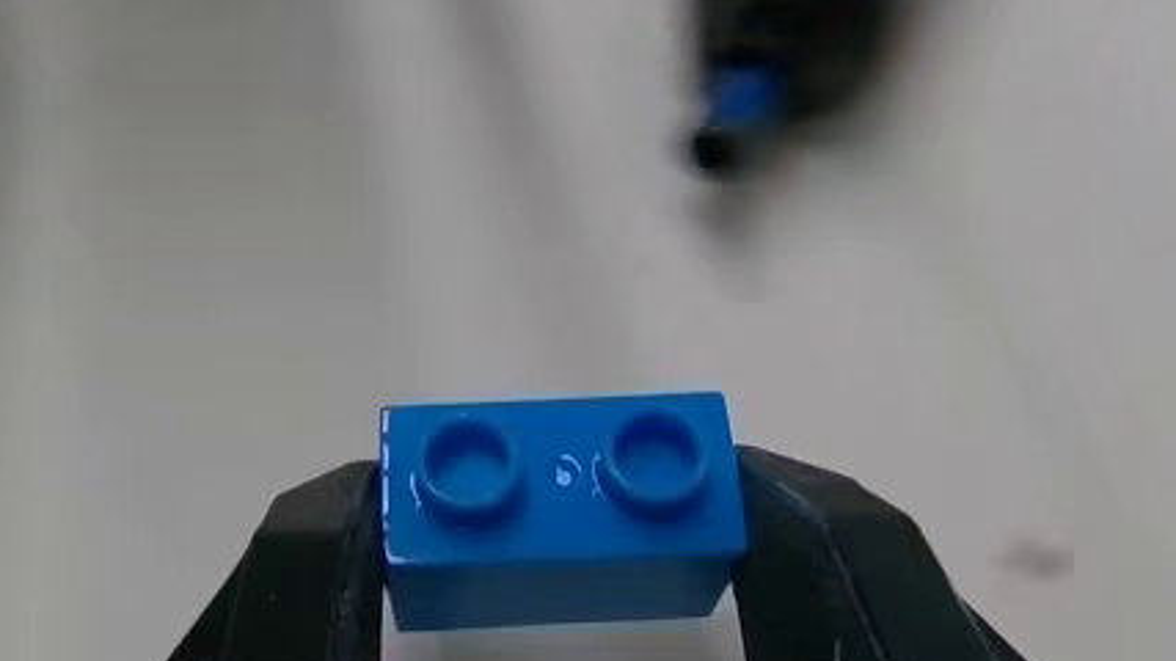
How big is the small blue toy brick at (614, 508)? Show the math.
True size ≈ 3.0 cm
Opposite edges: (384, 519), (742, 502)
Size in the image = sqrt((742 - 384)^2 + (519 - 502)^2) = 358 px
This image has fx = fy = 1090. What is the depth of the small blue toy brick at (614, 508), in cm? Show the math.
Distance = focal length * true size / size in the image = 1090 * 3.0 / 358 = 9.1 cm
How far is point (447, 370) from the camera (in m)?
0.161
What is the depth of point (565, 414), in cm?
9.6
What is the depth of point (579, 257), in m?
0.173
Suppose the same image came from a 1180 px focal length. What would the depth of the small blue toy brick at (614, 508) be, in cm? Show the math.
Distance = focal length * true size / size in the image = 1180 * 3.0 / 358 = 9.9 cm
